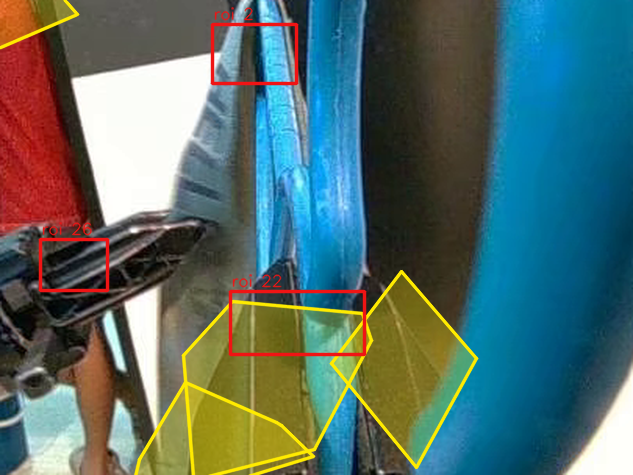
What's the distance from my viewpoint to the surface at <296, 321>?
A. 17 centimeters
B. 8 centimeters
B.
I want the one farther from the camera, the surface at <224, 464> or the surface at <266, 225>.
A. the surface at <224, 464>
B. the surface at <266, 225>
B.
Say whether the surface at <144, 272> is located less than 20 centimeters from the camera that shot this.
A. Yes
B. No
B.
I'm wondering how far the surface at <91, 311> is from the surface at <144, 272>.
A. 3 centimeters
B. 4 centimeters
A.
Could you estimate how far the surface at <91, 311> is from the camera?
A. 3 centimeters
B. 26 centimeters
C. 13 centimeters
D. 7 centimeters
B.
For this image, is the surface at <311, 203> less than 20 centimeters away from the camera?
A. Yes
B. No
A.
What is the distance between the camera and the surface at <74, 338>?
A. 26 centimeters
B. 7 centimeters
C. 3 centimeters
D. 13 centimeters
A.
